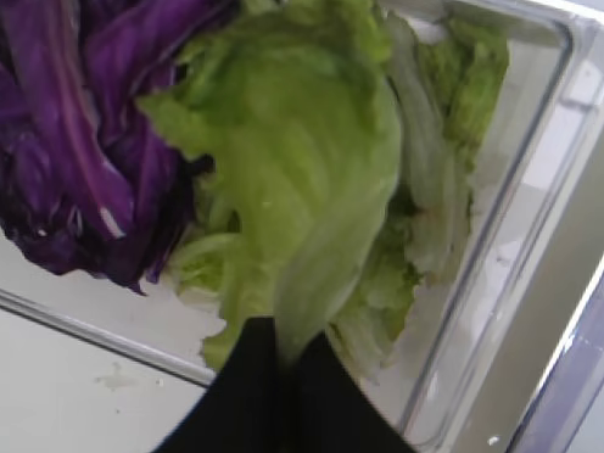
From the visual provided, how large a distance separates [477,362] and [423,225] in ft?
0.26

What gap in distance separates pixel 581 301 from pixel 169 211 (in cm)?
13.2

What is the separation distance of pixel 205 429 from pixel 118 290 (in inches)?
6.71

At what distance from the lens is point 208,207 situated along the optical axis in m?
0.19

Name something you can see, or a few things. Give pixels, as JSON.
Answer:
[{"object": "ruffled green lettuce", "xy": [301, 149]}]

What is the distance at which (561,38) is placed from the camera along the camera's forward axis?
0.15 metres

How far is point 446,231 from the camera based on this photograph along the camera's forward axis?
0.17 meters

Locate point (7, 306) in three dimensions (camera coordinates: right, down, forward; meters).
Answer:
(-0.124, 0.033, 0.250)

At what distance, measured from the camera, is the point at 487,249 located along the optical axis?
0.17 meters

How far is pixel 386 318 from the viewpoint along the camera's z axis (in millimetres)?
198

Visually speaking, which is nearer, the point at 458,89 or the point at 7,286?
the point at 458,89

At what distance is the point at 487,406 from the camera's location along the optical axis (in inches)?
8.90

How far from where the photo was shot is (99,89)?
18.2 cm

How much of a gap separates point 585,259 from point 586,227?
11 millimetres

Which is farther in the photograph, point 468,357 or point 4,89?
point 468,357

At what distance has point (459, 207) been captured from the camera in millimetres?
166

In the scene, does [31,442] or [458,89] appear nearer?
[458,89]

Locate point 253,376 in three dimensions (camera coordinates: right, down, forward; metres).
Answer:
(-0.008, 0.023, 0.093)
